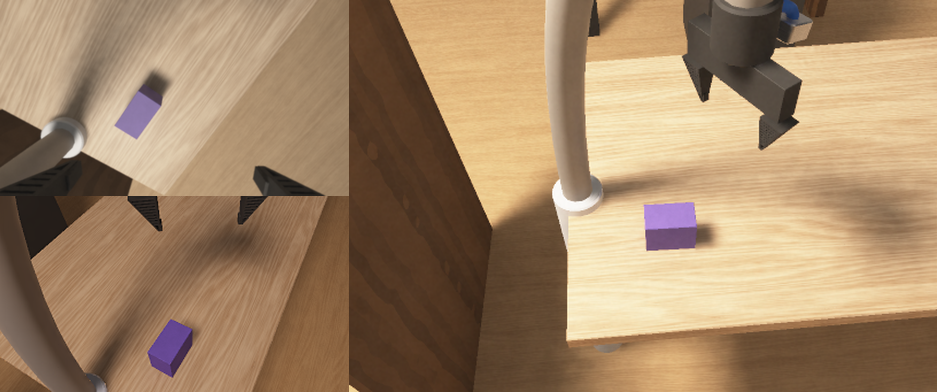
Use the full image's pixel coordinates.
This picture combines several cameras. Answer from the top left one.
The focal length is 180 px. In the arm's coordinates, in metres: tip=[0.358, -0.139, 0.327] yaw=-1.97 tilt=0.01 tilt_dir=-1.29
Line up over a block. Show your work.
Block: at (139, 111)
Going straight down, the gripper lands at: (170, 82)
Error right in the picture ≈ -0.053 m
Error up in the picture ≈ -0.043 m
Picture right, in the arm's axes = (cos(yaw), sin(yaw)) = (cos(-1.97), sin(-1.97)) = (-0.389, -0.921)
Picture up, in the arm's axes = (-sin(yaw), cos(yaw)) = (0.921, -0.389)
Move = error right × picture right + error up × picture up = -0.053 × (-0.389, -0.921) + (-0.043) × (0.921, -0.389) = (-0.019, 0.066) m
Goal = tip + move = (0.358, -0.139) + (-0.019, 0.066) = (0.339, -0.073) m
Length of the move = √((-0.019)² + 0.066²) = 0.069 m
Lined up before the move (within 0.02 m)? 0.069 ≥ 0.02, so no
